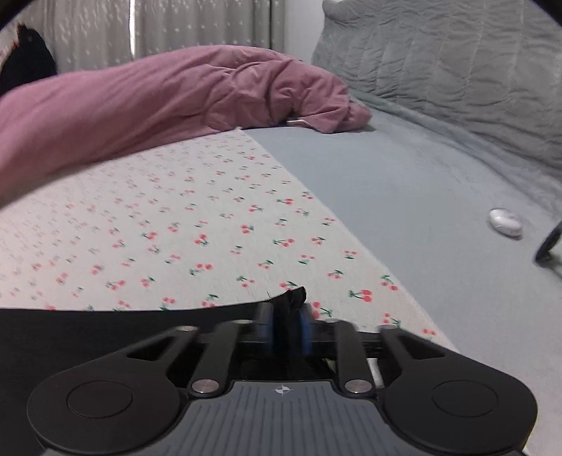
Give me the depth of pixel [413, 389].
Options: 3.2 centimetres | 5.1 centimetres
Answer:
5.1 centimetres
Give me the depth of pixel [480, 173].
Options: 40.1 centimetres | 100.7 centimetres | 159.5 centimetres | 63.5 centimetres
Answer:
40.1 centimetres
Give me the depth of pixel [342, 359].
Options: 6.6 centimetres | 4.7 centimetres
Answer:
6.6 centimetres
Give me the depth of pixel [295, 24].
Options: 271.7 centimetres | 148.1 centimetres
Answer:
148.1 centimetres
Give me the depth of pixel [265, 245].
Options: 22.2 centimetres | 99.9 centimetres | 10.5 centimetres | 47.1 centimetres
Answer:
22.2 centimetres
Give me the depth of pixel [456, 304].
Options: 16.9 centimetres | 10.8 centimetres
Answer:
16.9 centimetres
